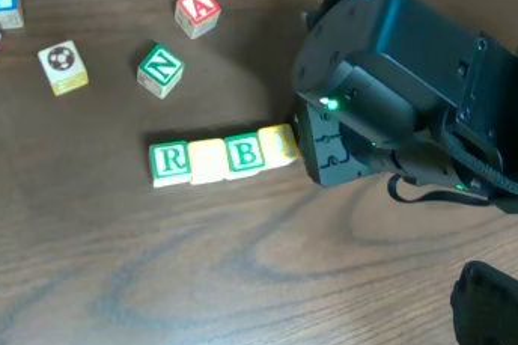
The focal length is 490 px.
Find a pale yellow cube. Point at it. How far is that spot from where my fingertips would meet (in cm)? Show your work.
Where the fingertips would meet: pixel (207, 290), depth ~ 9.5 cm
Pale yellow cube: pixel (279, 148), depth ~ 40.8 cm
Ahead = object depth - fingertip depth = 40.8 - 9.5 = 31.3 cm
Right of the fingertips ~ 5.7 cm
Down from the fingertips ~ -0.8 cm
Distance = sqrt(ahead**2 + right**2 + down**2) = sqrt(31.3**2 + 5.7**2 + (-0.8)**2) = 31.8 cm
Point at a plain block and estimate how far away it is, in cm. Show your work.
Pixel: (62, 62)
Edge pixels: (54, 45), (73, 89)
Size in pixels = sqrt((73 - 54)**2 + (89 - 45)**2) = 48 px
Physical size ~ 4.0 cm
Distance from the camera = focal length * physical size / size in pixels = 490 * 4.0 / 48 = 40.8 cm
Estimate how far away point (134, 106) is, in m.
0.431
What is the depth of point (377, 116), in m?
0.233
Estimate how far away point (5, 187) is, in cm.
39.2
